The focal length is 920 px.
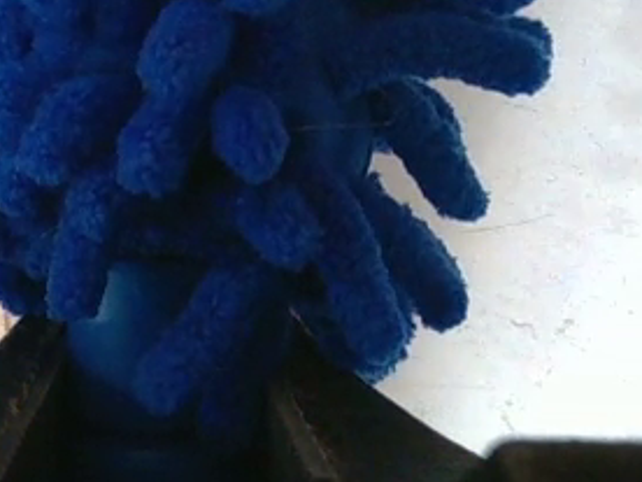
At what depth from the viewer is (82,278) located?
3.89 inches

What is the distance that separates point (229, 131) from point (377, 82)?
0.021m

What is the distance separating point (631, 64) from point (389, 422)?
153 millimetres

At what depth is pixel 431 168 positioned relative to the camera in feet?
0.409

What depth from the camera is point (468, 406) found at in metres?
0.247

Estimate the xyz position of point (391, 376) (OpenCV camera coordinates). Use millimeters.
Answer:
(18, 36, 255)

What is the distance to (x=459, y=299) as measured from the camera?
123 mm

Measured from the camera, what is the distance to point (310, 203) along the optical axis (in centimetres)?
10.5

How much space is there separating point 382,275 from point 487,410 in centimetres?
14.5

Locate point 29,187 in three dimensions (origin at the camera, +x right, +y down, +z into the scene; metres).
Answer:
(-0.033, -0.006, 0.099)

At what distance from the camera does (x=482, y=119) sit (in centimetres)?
23.5

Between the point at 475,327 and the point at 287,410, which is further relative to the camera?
the point at 475,327

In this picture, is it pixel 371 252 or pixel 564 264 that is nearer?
pixel 371 252

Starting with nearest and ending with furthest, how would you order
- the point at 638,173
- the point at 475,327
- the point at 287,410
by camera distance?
the point at 287,410 < the point at 638,173 < the point at 475,327

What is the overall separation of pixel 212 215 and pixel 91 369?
23 millimetres

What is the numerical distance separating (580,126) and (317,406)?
0.150 m

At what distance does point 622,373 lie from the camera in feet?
0.754

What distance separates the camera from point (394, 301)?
0.364 feet

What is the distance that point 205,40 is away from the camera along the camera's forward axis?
9.4 centimetres

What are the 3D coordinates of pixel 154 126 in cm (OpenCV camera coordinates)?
(-1.7, -1.2, 9.4)

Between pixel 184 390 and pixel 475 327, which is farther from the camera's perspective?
pixel 475 327

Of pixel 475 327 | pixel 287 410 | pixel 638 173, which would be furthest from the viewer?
pixel 475 327

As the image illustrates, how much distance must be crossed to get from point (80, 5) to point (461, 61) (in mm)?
44
